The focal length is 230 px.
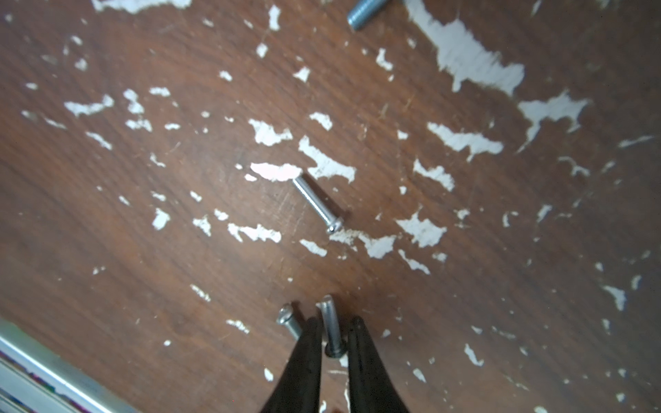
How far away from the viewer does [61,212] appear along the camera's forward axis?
0.327ft

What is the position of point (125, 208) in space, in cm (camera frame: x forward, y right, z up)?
(9.5, -8.6, -0.3)

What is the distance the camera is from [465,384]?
0.10m

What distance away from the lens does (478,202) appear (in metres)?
0.08

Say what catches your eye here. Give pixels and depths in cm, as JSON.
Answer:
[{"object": "desktop", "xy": [143, 258], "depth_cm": 10.1}, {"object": "longer screw", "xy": [316, 202], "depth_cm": 8.3}]

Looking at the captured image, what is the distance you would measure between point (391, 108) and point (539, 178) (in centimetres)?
5.2

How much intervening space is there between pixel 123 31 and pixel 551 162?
0.15 m

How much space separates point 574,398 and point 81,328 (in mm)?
227

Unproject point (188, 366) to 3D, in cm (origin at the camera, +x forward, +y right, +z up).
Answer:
(11.5, -7.2, -7.7)

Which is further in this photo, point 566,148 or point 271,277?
point 271,277

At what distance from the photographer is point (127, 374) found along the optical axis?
12.1 centimetres

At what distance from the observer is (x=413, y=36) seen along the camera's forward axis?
0.07m

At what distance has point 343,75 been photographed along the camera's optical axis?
7.3 cm

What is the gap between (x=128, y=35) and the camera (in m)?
0.08

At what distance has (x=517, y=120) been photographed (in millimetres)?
71

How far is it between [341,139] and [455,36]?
0.140 ft

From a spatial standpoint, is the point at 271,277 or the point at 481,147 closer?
the point at 481,147
